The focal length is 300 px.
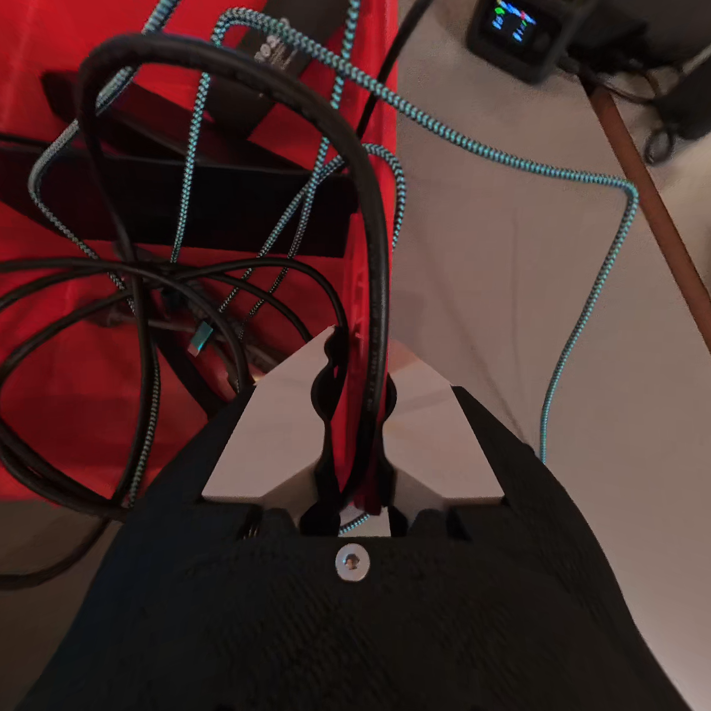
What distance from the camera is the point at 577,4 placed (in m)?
0.199

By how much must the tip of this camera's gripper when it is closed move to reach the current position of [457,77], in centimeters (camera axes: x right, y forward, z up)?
(8.4, 9.2, 21.6)

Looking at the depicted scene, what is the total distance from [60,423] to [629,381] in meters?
0.377

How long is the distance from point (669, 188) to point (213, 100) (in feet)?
1.129

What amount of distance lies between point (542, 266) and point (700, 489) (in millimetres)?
186

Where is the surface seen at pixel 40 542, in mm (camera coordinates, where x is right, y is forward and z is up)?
(-185, 175, -110)

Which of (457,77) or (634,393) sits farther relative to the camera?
(457,77)

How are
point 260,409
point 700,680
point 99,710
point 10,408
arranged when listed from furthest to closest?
point 700,680, point 10,408, point 260,409, point 99,710

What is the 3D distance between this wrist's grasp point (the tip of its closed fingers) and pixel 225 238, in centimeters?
10.4

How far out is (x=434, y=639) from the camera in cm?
4.2

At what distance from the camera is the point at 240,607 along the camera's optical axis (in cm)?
4.5

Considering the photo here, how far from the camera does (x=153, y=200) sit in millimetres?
156

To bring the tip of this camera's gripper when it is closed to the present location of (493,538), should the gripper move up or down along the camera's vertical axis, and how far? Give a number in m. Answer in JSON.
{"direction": "down", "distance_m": 0.048}

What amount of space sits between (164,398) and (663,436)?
33.9cm

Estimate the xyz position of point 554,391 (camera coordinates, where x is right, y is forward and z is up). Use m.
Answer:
(0.140, 0.209, -0.025)

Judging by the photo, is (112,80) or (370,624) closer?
(370,624)

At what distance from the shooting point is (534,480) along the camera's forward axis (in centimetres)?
6.7

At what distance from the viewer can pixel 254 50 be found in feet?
0.555

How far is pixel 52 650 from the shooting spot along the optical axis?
0.553ft

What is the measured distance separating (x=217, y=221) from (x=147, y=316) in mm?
65

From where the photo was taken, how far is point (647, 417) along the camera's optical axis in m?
0.210

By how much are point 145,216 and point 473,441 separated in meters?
0.200

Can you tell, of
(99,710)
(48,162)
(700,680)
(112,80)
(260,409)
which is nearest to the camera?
(99,710)

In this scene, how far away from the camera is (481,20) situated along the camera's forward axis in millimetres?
227

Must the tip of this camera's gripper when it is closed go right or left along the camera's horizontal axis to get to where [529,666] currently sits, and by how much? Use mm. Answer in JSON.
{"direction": "right", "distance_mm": 23}

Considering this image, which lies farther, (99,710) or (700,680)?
(700,680)

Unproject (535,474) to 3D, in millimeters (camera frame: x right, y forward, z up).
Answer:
(41, 68, -27)
